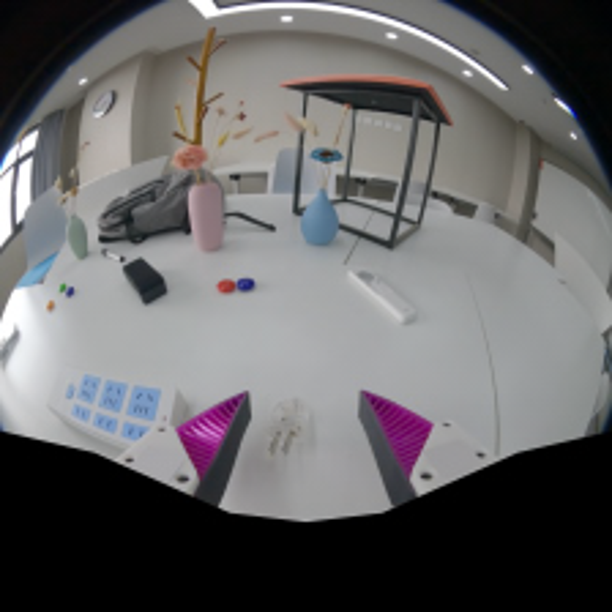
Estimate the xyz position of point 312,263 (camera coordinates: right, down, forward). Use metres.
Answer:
(0.013, -0.085, 0.488)

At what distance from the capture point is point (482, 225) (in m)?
1.153

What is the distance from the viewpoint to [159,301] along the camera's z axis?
1.155 feet

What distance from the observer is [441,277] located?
0.495 meters

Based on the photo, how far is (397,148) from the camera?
2228 mm

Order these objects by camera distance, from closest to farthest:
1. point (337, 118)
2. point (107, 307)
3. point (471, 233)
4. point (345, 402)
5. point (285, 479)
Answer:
point (285, 479), point (345, 402), point (107, 307), point (471, 233), point (337, 118)

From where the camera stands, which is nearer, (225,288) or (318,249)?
(225,288)

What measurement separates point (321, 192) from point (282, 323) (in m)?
0.335

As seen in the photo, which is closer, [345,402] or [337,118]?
[345,402]

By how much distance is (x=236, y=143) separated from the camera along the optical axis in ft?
6.769

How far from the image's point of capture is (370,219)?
767 mm

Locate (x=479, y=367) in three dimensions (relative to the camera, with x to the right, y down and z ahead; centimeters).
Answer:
(26.5, 9.6, 28.4)

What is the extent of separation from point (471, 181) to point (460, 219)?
94.54 inches

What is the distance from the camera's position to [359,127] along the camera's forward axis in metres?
2.059

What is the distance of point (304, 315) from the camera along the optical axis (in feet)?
1.164

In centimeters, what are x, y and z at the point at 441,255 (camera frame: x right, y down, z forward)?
(39.1, -14.4, 60.4)

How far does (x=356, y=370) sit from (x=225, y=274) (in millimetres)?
296

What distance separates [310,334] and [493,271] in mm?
656

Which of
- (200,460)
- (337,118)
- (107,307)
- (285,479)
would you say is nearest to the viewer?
(200,460)

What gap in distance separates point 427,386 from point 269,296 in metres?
0.274

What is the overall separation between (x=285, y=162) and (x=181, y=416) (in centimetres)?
149.1

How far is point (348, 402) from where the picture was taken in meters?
0.243

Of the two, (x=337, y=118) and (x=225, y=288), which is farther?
(x=337, y=118)
